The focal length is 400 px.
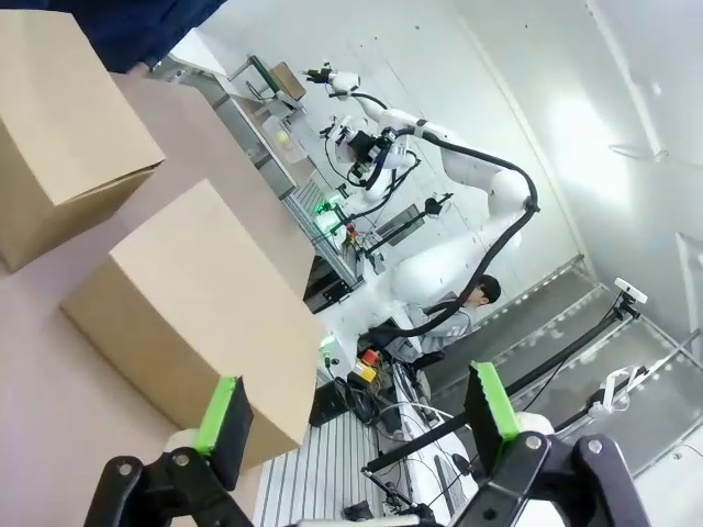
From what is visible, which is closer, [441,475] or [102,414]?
[102,414]

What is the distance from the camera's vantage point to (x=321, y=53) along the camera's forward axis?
305.9 centimetres

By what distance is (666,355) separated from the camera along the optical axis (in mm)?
2174

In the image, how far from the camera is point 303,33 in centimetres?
301.2

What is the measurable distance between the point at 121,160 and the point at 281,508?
0.56 meters

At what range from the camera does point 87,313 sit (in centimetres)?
27.3

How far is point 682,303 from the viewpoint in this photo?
6.975 feet

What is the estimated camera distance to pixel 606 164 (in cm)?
232.3

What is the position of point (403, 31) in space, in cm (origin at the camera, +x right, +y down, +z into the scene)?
(45.0, -204.6, 298.4)

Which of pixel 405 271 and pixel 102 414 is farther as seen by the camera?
pixel 405 271

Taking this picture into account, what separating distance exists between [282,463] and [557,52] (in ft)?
8.97

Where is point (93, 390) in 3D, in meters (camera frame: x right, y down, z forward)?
(-0.206, 0.097, 0.262)

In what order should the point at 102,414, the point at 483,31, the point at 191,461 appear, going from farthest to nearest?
the point at 483,31 → the point at 102,414 → the point at 191,461

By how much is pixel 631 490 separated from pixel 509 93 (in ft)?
11.91

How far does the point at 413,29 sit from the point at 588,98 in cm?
163.9

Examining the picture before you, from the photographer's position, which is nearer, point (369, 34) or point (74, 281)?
point (74, 281)

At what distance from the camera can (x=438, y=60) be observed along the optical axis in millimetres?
3043

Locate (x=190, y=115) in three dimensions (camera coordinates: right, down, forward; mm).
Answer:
(-360, -344, 797)

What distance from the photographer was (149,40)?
56.9 cm

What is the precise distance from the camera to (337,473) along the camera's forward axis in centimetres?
78.5

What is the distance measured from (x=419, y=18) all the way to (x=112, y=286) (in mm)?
3552

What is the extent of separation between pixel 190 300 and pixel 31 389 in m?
0.15

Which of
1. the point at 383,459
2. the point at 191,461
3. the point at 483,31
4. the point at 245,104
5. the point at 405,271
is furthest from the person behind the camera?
the point at 483,31
